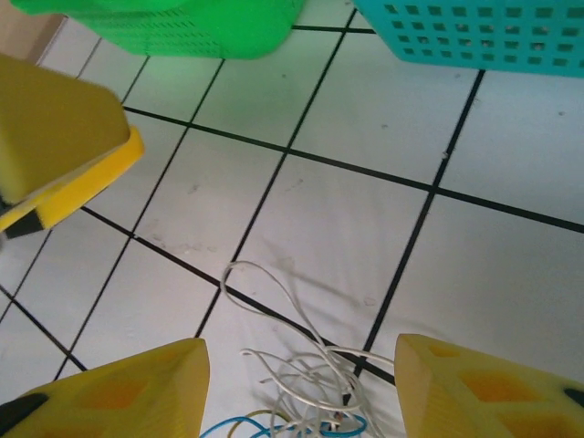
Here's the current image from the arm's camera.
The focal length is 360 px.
Question: Of pixel (488, 245) and pixel (139, 55), which lies nearer to the camera?
Answer: Pixel (488, 245)

Question: Which is nearer to the camera, would you say: pixel (424, 112) or pixel (490, 53)?
Answer: Pixel (490, 53)

Question: Estimate the real-world distance between pixel (344, 17) and pixel (423, 79). A rough figure will do. Don't use digits.
Answer: Nine centimetres

Question: Given pixel (423, 79) and pixel (344, 17), return the one farther from the camera.
Answer: Pixel (344, 17)

Question: Say the depth of pixel (162, 96). A rough figure will do. Don't use digits.
Answer: Thirty-two centimetres

Question: How far is pixel (139, 55) located from pixel (162, 96)? A rough figure will do. Don't use digits.
Answer: Seven centimetres

Question: Any idea how far pixel (490, 53) is from pixel (424, 112)? A rough figure will do. Don't use digits.
Answer: Four centimetres

